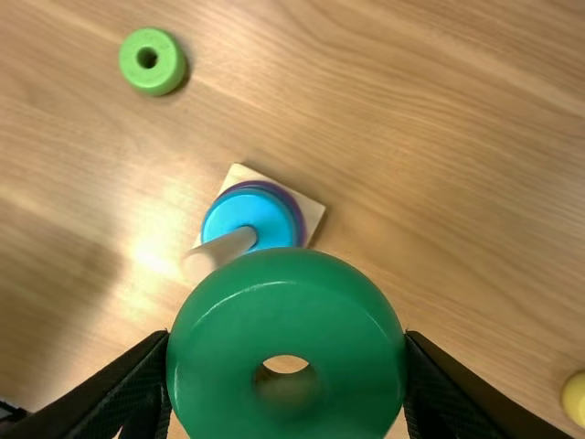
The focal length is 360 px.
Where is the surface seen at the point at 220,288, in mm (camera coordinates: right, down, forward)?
(-15, 16, 82)

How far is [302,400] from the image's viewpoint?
90 millimetres

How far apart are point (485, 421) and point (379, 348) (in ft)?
0.095

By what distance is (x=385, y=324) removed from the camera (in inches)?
3.27

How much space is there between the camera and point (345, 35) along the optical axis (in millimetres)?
296

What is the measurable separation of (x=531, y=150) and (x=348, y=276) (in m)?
0.297

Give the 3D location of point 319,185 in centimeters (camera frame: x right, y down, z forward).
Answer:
(2.8, -3.1, 30.6)

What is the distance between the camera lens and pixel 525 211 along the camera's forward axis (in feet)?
0.994

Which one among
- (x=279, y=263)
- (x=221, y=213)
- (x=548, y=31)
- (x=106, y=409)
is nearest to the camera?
(x=106, y=409)

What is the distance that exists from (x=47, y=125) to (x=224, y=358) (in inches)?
12.62

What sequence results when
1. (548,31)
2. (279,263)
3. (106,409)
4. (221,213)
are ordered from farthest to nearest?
(548,31), (221,213), (279,263), (106,409)

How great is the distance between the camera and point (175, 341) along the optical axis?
0.084 metres

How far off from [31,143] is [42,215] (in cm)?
6.4

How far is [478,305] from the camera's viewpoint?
310 millimetres

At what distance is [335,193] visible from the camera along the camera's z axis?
0.306 meters

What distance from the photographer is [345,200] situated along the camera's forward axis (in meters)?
0.306

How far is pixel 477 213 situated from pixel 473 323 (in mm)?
97

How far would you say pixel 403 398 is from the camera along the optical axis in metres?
0.086

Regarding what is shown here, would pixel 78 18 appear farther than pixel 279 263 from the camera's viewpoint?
Yes

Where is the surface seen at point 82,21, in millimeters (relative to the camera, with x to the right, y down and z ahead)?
(-175, -171, 300)

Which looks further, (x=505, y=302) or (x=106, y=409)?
(x=505, y=302)

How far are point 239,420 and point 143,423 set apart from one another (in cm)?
2.2

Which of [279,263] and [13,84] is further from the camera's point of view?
[13,84]
